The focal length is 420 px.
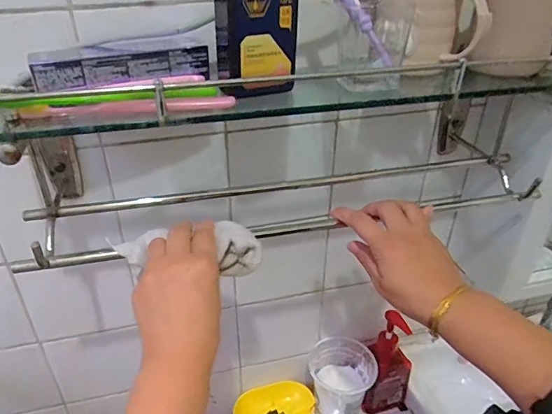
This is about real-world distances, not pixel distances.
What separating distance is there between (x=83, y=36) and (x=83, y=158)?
14.4 centimetres

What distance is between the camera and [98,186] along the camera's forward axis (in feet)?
1.755

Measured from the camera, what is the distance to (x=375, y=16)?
47.6 cm

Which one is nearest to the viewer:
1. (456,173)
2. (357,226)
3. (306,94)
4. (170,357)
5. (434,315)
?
(170,357)

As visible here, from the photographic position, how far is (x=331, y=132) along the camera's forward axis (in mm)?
600

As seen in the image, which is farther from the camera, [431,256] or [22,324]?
[22,324]

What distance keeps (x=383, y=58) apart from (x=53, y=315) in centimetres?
57.9

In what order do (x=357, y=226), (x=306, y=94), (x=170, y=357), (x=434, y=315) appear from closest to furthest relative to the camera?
(x=170, y=357) → (x=434, y=315) → (x=357, y=226) → (x=306, y=94)

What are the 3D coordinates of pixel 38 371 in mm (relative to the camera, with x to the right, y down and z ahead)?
(-388, 269, 672)

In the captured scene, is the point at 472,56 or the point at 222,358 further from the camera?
the point at 222,358

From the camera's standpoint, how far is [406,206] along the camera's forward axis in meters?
0.474

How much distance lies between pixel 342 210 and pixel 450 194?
0.346 m

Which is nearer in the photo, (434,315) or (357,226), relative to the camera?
(434,315)

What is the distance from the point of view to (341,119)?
594 mm

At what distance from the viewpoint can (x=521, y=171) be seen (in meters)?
0.592

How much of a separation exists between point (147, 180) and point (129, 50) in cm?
18.5

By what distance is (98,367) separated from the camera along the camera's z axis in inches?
27.91

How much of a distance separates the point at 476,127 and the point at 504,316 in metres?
0.382

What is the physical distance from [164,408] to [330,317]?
52.2 centimetres

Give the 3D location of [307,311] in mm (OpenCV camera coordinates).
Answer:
(57, 192, 783)

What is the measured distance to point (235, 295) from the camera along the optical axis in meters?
0.709

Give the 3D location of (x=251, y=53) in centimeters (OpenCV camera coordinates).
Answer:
(-2.3, -14.0, 38.7)

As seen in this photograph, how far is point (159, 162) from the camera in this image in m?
0.554
